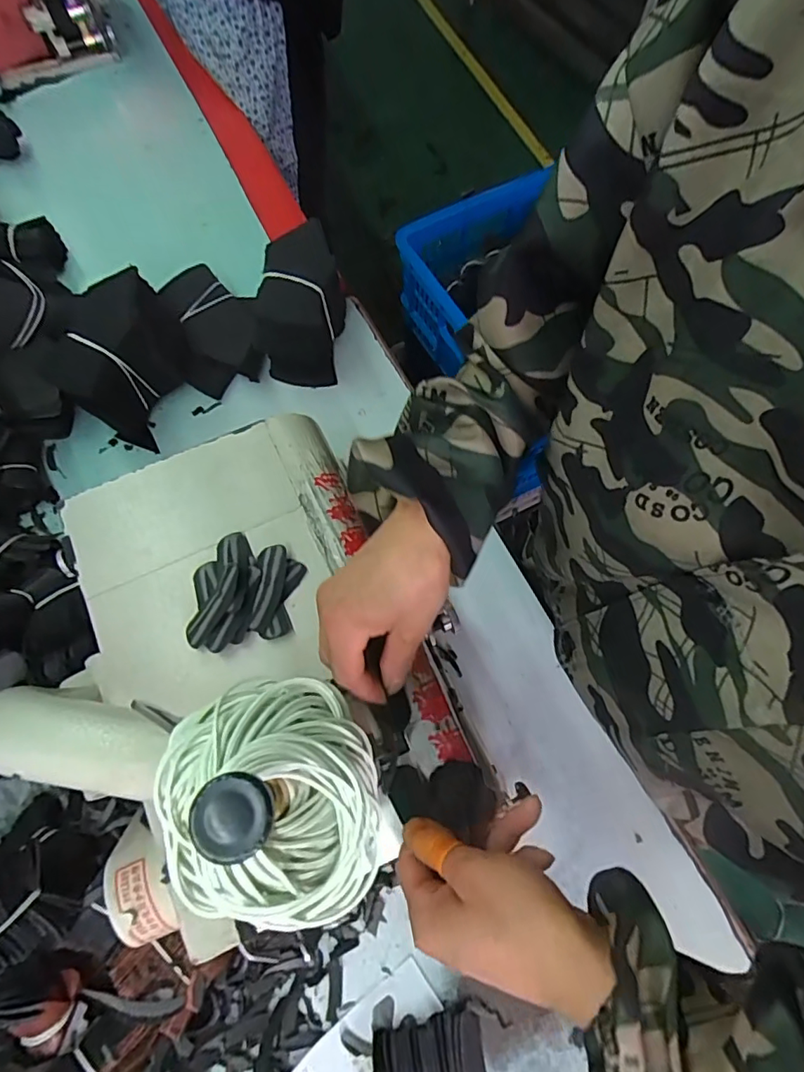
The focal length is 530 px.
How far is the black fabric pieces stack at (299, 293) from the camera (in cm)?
60.7
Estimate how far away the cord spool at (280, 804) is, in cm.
17.2
